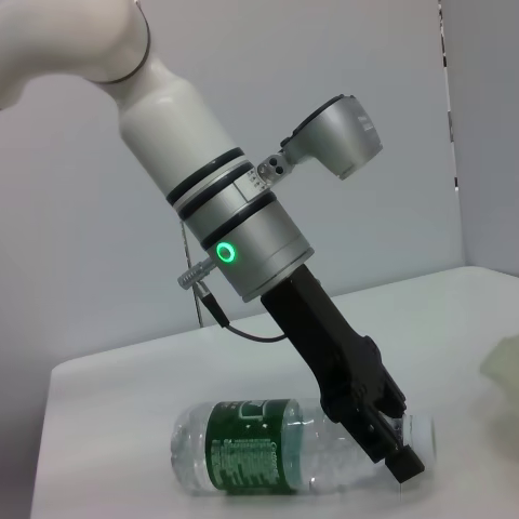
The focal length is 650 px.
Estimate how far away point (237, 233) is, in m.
0.39
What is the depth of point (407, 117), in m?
0.92
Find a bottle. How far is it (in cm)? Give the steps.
Pixel: (250, 446)
Edge pixels: (280, 400), (283, 492)
Size in pixels = √((283 − 280)² + (492 − 400)²) = 92 px
Physical size ≈ 6.1 cm
Distance from the camera = focal length × physical size ÷ size in pixels = 650 × 6.1 ÷ 92 = 43.1 cm
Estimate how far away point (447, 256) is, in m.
0.98
